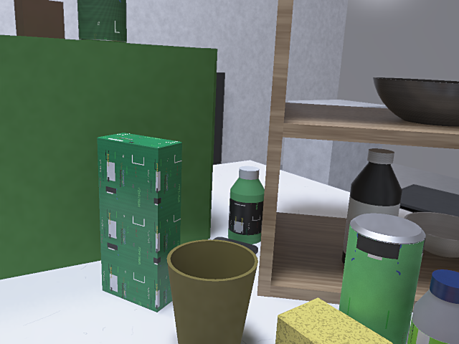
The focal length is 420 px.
<question>How far away does the cube located at (39, 18) sit from the point where this was shot?
a. 54.5 cm b. 115.4 cm</question>
<answer>a.</answer>
<question>Camera-to-surface at (158, 292) range?
a. 44.0 cm b. 23.6 cm</question>
<answer>a.</answer>
<question>How far off is the surface at (247, 94) from the bottle located at (246, 206)?
a. 269.2 cm b. 379.3 cm c. 191.1 cm</question>
<answer>b.</answer>
<question>Estimate depth: the surface at (247, 94).
a. 123.0 cm b. 65.8 cm c. 230.0 cm d. 430.0 cm</question>
<answer>d.</answer>
<question>How far would I have to move to get from the can located at (382, 274) to the cube located at (39, 18) in a straight line?
a. 87.2 cm b. 50.9 cm</question>
<answer>b.</answer>
